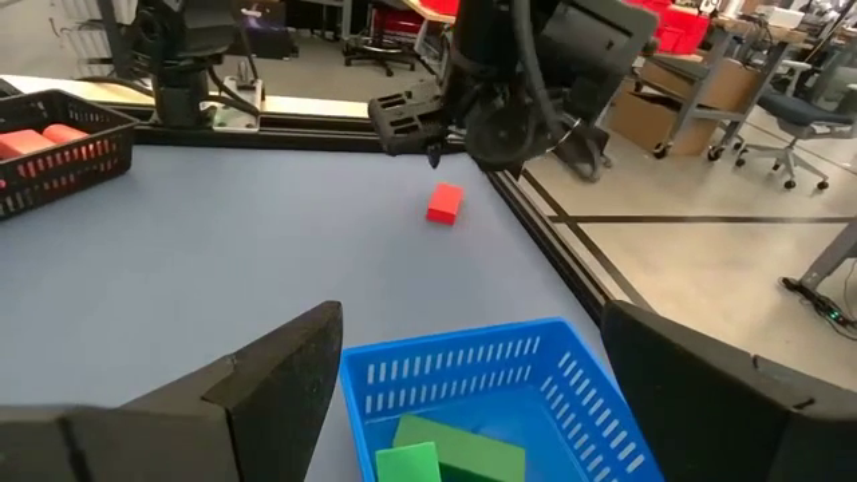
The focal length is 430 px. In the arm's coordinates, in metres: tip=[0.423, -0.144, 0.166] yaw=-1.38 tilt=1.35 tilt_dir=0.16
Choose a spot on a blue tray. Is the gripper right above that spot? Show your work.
Blue tray: pixel (510, 382)
Spot straight below the gripper: below the image
Offset right in the image: about 0.069 m
Offset up in the image: about 0.111 m
Image right, in the arm's axes = (cos(yaw), sin(yaw)) = (cos(-1.38), sin(-1.38)) = (0.190, -0.982)
Image up, in the arm's axes = (-sin(yaw), cos(yaw)) = (0.982, 0.190)
Move = offset right * image right + offset up * image up = 0.069 * (0.190, -0.982) + 0.111 * (0.982, 0.190) = (0.122, -0.047) m
Goal = tip + move = (0.423, -0.144) + (0.122, -0.047) = (0.545, -0.191) m
Length of the move = sqrt(0.122^2 + (-0.047)^2) = 0.131 m
Lined up (within 0.02 m)? 0.131 >= 0.02, so no
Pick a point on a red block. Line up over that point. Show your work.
Red block: pixel (447, 196)
Spot straight below the gripper: below the image
Offset right in the image: about 0.028 m
Offset up in the image: about 0.337 m
Image right, in the arm's axes = (cos(yaw), sin(yaw)) = (cos(-1.38), sin(-1.38)) = (0.190, -0.982)
Image up, in the arm's axes = (-sin(yaw), cos(yaw)) = (0.982, 0.190)
Move = offset right * image right + offset up * image up = 0.028 * (0.190, -0.982) + 0.337 * (0.982, 0.190) = (0.336, 0.037) m
Goal = tip + move = (0.423, -0.144) + (0.336, 0.037) = (0.759, -0.107) m
Length of the move = sqrt(0.336^2 + 0.037^2) = 0.338 m
Lined up to begin with (within 0.02 m)? 0.338 >= 0.02, so no
